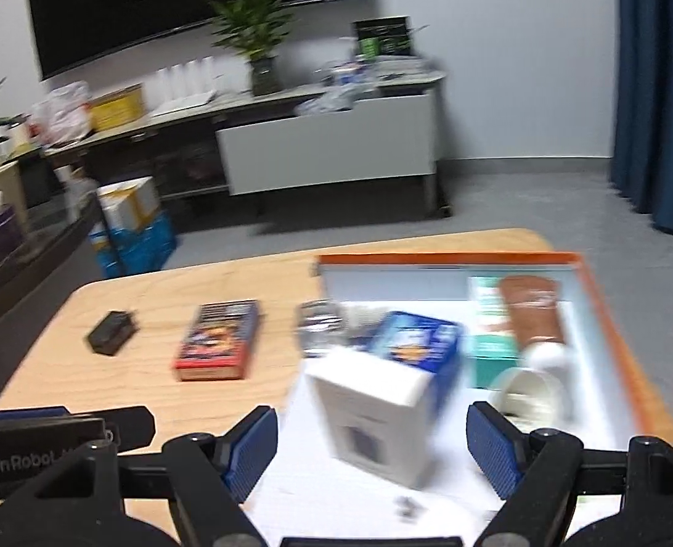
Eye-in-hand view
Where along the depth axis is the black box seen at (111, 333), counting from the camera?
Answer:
0.40 m.
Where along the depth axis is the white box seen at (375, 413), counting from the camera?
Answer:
0.22 m.
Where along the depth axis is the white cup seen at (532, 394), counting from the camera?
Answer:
0.22 m.
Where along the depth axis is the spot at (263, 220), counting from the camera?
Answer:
1.60 m.
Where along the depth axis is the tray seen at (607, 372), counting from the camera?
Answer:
0.26 m.
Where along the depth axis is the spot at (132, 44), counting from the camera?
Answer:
1.48 m.
